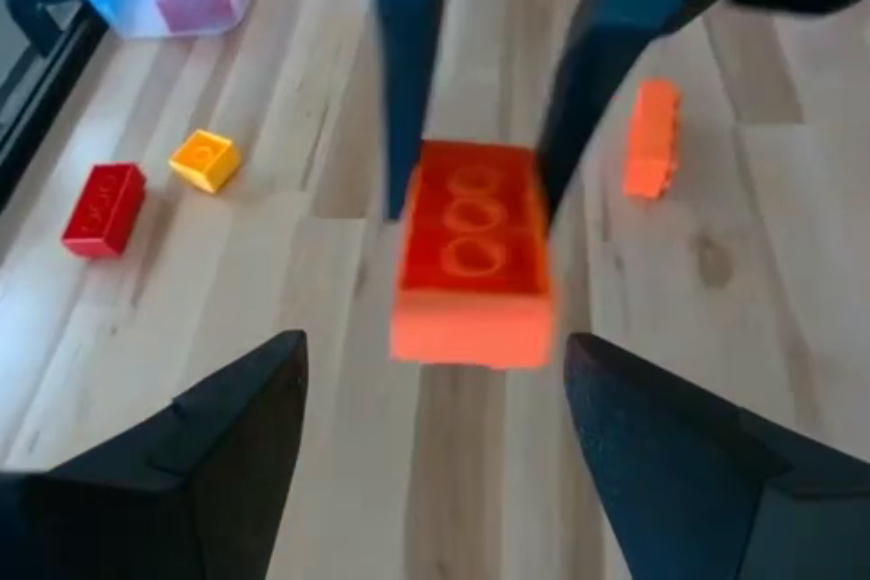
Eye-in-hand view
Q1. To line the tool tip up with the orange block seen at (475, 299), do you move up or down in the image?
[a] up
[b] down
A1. a

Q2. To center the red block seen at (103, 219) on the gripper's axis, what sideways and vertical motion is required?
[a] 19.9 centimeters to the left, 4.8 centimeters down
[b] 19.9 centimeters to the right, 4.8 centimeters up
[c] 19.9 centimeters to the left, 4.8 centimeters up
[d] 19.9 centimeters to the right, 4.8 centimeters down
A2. a

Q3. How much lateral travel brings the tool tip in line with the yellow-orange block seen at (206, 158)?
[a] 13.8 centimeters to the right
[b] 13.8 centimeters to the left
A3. b

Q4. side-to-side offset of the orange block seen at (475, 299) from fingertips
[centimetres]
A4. 0.4 centimeters to the right

